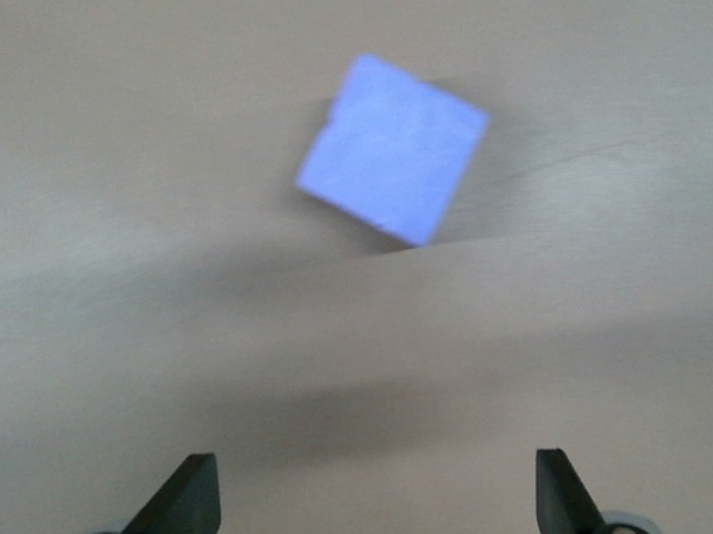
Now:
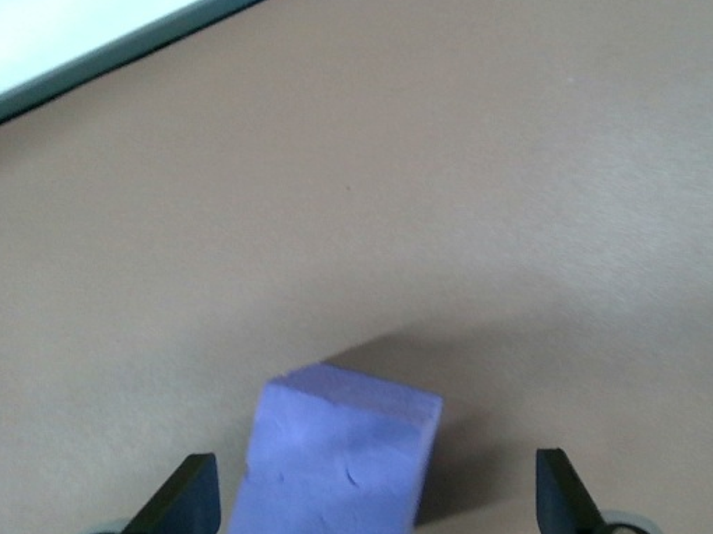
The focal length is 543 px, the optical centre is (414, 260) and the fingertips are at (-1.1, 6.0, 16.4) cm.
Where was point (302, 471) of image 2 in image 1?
[376, 134]
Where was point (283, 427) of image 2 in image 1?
[368, 93]
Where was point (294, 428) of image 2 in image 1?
[377, 96]
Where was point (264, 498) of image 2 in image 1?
[339, 149]
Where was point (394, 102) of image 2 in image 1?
out of view
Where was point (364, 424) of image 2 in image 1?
[436, 104]
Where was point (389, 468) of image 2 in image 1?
[447, 144]
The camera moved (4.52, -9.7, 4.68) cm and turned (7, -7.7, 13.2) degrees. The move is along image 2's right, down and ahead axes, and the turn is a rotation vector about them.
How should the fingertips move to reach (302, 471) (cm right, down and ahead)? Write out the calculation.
Match in image 1: (376, 134)
Lens distortion: small
With the camera's turn undone = (376, 134) rotated by (-7, 7.7, -13.2) degrees = (429, 206)
Shift in y = 206 − 471 = -265 px
Pixels from centre = 206 − 260 = -54 px
Depth = (focal length × move down − pixels from centre × move ahead) ÷ shift = (543 × (-9.7) − (-54) × 4.68) ÷ (-265) = (-5267.1 − (-252.72)) ÷ (-265) = -5014.38 ÷ (-265) = 18.9 cm
Right of the camera = (x − centre x) × depth ÷ focal length = (302 − 414) × 18.9 ÷ 543 = -3.9 cm
Down from the camera = (y − centre y) × depth ÷ focal length = (471 − 260) × 18.9 ÷ 543 = 7.3 cm
Offset = (right, down, depth) − fingertips = (-3.9, 7.3, 18.9) − (-1.1, 6.0, 16.4) = (-2.8, 1.3, 2.5) cm
Would closing now pinch that exact spot? no
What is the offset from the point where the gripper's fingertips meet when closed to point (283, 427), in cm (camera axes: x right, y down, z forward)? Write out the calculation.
Match in image 1: (368, 93)
Lens distortion: small
With the camera's turn undone = (368, 93) rotated by (-7, 7.7, -13.2) degrees = (413, 170)
Shift in y = 170 − 427 = -257 px
Pixels from centre = 170 − 260 = -90 px
Depth = (focal length × move down − pixels from centre × move ahead) ÷ shift = (543 × (-9.7) − (-90) × 4.68) ÷ (-257) = (-5267.1 − (-421.2)) ÷ (-257) = -4845.9 ÷ (-257) = 18.9 cm
Right of the camera = (x − centre x) × depth ÷ focal length = (283 − 414) × 18.9 ÷ 543 = -4.6 cm
Down from the camera = (y − centre y) × depth ÷ focal length = (427 − 260) × 18.9 ÷ 543 = 5.8 cm
Offset = (right, down, depth) − fingertips = (-4.6, 5.8, 18.9) − (-1.1, 6.0, 16.4) = (-3.5, -0.2, 2.5) cm
Would closing now pinch that exact spot? no
